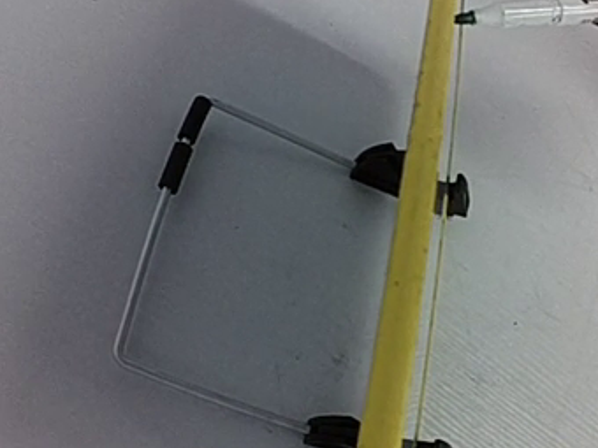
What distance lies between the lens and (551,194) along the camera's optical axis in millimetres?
408

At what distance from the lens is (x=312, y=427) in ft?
0.904

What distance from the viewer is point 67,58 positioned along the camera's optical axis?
1.067 feet

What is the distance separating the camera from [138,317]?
0.276 metres

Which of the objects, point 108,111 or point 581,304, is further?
point 581,304

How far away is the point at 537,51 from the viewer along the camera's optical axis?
0.486 m

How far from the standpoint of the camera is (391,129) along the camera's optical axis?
0.381 metres

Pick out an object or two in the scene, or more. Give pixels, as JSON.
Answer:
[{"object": "thin wire stand", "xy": [139, 285]}]

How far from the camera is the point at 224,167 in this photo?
32.7 cm

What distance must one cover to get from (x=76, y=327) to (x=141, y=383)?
0.040m

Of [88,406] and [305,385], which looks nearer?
[88,406]

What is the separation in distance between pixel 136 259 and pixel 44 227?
4.9 centimetres

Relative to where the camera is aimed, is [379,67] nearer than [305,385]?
No

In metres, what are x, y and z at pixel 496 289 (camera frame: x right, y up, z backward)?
(0.121, -0.040, -0.353)

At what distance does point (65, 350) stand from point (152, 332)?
42mm

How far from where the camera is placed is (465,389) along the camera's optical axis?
0.315 meters

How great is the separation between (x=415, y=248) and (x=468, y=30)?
424mm

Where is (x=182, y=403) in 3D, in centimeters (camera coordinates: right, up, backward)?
(-5.5, -8.2, -26.5)
